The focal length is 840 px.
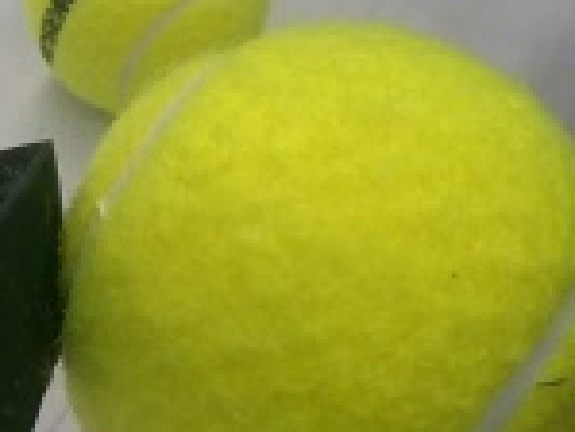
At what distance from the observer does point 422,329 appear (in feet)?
0.282

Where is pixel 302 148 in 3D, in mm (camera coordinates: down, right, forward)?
(-7, 2, 90)

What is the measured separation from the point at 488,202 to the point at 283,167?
0.87 inches

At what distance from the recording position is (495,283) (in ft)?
0.289

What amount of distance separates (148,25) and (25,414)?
134 mm

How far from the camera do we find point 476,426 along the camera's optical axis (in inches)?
3.43

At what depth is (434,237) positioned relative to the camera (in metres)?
0.087

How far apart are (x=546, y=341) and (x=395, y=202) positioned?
0.073ft

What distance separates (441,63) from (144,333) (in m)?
0.047

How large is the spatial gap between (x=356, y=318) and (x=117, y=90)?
152 millimetres

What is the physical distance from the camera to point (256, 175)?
9.0 cm

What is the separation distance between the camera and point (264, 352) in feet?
0.286

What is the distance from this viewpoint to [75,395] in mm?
106

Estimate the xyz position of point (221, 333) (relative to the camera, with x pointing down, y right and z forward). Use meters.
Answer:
(0.013, -0.007, 0.089)

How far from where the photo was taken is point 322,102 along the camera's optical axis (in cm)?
9.3

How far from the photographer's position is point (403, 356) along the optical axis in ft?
0.281

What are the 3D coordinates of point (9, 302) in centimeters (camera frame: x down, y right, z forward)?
(1.0, -3.0, 9.0)

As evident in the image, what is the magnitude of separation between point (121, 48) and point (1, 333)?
13.7cm
